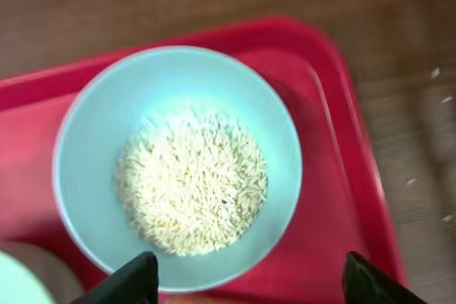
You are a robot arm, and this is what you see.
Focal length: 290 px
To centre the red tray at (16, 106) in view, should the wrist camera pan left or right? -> left
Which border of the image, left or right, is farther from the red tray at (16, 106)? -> right
